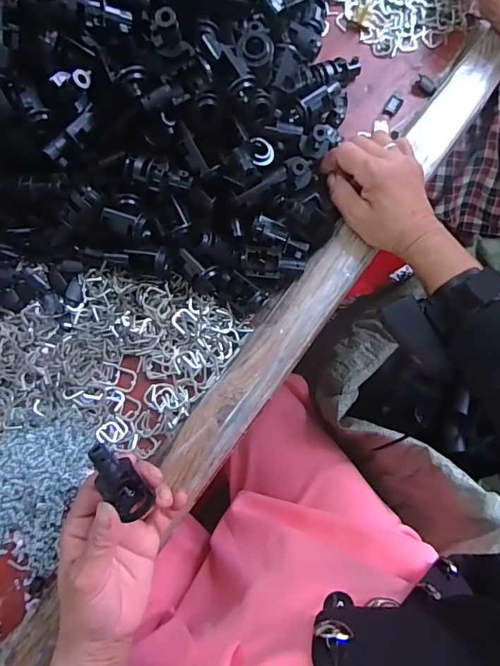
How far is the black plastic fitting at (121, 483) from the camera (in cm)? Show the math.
Edge pixels: (92, 447), (144, 516)
Actual size: about 5.6 cm
Size in pixels = sqrt((144 - 92)^2 + (516 - 447)^2) = 86 px
Focal length: about 440 px
Distance = focal length * actual size / size in pixels = 440 * 5.6 / 86 = 28.7 cm
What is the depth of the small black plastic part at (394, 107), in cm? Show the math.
Edge pixels: (398, 96), (386, 115)
Actual size: about 2.2 cm
Size in pixels = sqrt((398 - 386)^2 + (115 - 96)^2) = 22 px
Distance = focal length * actual size / size in pixels = 440 * 2.2 / 22 = 44.0 cm
